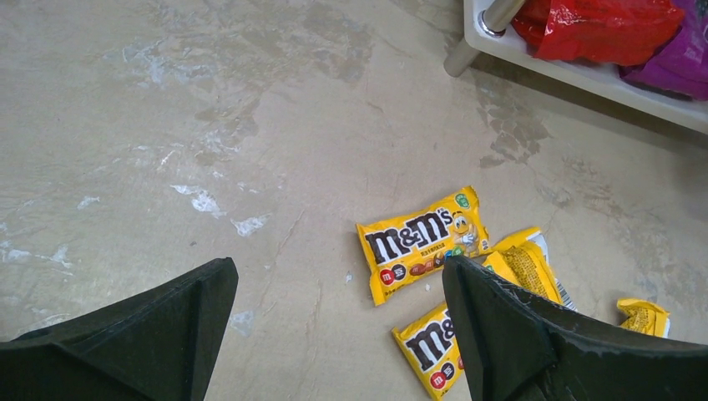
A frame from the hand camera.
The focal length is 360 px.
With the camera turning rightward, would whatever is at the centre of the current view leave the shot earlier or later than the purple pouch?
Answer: Earlier
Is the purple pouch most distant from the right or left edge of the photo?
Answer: Left
